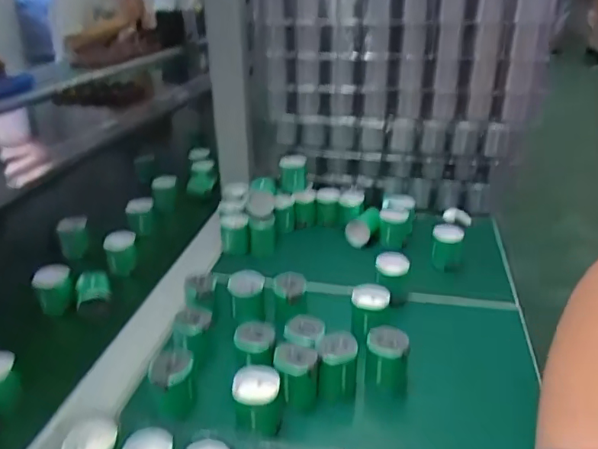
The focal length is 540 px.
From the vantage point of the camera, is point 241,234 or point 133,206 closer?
point 241,234

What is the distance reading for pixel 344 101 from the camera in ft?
2.042

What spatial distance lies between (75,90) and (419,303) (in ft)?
3.753

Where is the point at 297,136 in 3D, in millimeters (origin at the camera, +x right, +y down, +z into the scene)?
(-2, -109, 661)

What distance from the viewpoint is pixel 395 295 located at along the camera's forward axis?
501mm

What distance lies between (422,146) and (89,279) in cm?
39.2

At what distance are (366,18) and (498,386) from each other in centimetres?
41.1

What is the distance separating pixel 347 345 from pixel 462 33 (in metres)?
0.378

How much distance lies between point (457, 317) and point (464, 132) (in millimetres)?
237

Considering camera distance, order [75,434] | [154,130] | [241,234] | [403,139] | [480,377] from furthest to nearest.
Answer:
[154,130], [403,139], [241,234], [480,377], [75,434]

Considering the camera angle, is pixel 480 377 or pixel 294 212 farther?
pixel 294 212

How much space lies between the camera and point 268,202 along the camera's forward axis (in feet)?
1.924

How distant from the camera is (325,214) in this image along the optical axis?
62.2cm

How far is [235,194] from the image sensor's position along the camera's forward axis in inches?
25.06

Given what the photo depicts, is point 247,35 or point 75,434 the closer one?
point 75,434

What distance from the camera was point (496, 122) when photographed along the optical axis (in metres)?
0.605

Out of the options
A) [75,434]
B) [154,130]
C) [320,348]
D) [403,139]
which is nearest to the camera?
[75,434]

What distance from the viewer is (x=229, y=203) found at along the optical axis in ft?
2.000

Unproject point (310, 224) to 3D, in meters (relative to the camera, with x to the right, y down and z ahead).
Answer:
(0.014, 0.000, 0.633)

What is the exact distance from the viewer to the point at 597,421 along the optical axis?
306 mm

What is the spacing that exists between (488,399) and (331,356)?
20.1 cm

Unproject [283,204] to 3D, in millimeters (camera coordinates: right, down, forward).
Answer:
(-18, -23, 618)

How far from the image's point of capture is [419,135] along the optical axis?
24.58 inches
